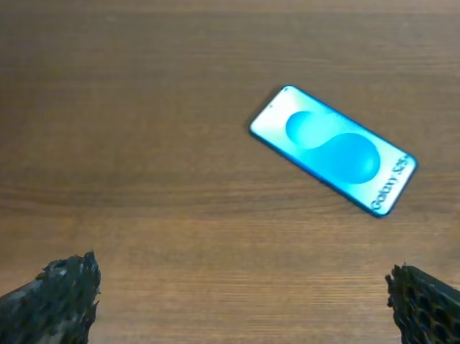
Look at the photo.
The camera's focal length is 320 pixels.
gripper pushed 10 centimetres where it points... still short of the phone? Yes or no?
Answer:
Yes.
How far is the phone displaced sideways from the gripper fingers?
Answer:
Right by 9.4 centimetres.
